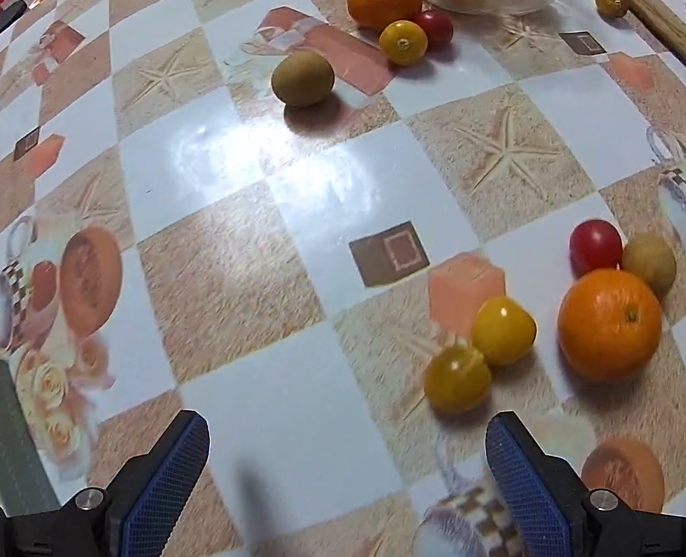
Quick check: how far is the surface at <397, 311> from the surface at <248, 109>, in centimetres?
11.8 centimetres

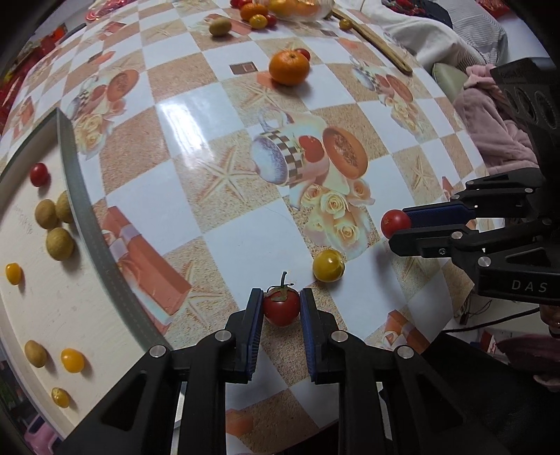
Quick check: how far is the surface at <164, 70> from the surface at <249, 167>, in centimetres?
15.6 centimetres

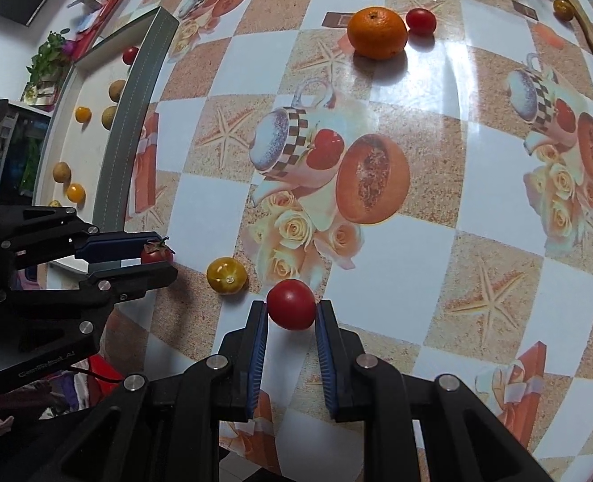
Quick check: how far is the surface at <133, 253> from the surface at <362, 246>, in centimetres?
14.3 centimetres

